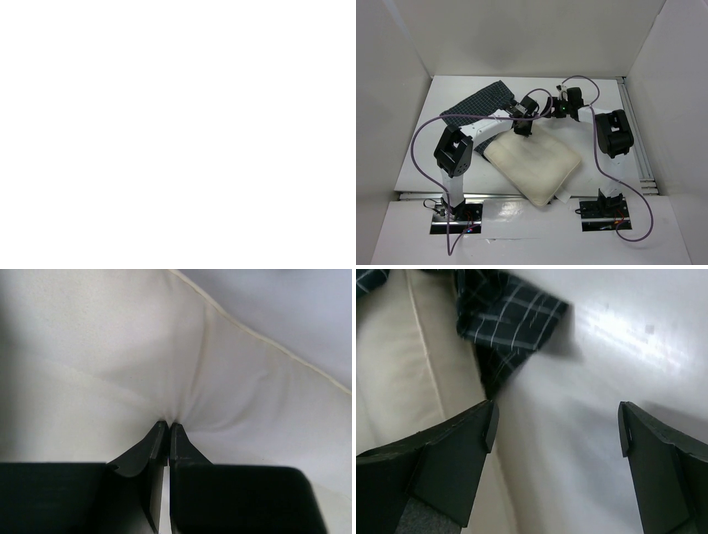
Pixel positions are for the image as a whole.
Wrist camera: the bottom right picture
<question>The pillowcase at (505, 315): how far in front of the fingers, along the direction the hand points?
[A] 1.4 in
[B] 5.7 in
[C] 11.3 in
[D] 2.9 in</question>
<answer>[D]</answer>
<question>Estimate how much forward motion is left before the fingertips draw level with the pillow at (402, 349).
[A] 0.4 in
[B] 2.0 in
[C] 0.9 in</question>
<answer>[B]</answer>
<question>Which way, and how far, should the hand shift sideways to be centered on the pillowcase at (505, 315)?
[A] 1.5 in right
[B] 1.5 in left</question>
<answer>[B]</answer>
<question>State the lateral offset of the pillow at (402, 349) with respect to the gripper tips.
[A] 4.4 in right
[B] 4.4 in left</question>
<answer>[B]</answer>
